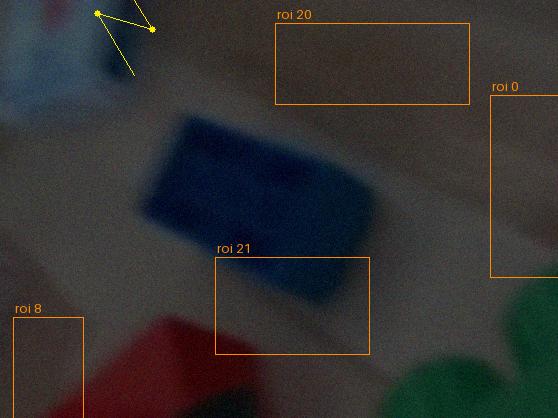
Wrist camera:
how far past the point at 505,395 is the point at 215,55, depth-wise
Subtracting the depth of the point at 505,395 from that of the point at 215,55 gives 15.5 centimetres.
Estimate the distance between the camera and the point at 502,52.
The depth at the point at 502,52 is 21.2 centimetres.
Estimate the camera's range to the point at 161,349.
The depth of the point at 161,349 is 21.1 centimetres.
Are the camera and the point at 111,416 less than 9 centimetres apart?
No.
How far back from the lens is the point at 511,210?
From the lens, the point at 511,210 is about 19.3 centimetres away.
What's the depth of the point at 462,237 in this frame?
In camera coordinates, the point at 462,237 has a depth of 20.0 centimetres.
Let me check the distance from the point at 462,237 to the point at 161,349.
The distance separating the point at 462,237 and the point at 161,349 is roughly 7.6 centimetres.
